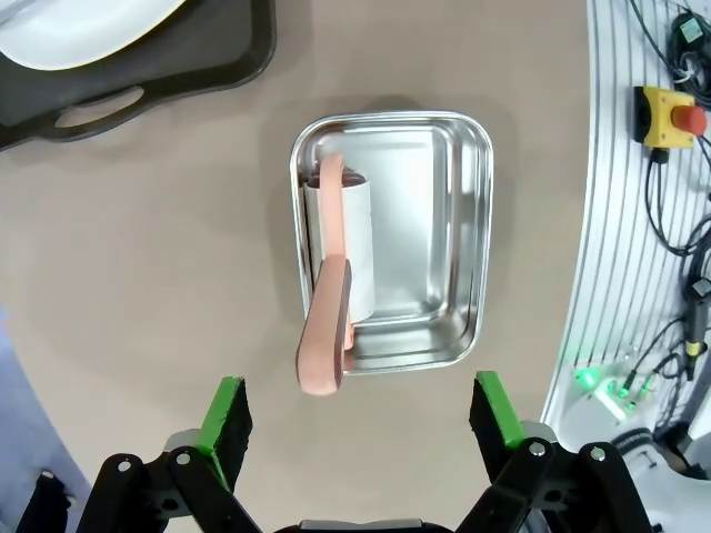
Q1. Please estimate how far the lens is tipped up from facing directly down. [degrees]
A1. About 23 deg

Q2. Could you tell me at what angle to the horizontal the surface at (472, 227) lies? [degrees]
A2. About 87 deg

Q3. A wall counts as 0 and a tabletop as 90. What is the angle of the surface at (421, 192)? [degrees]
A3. About 89 deg

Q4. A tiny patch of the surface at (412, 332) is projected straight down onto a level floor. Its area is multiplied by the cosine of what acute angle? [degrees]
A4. About 79 deg

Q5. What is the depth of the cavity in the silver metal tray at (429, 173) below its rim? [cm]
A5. About 6 centimeters

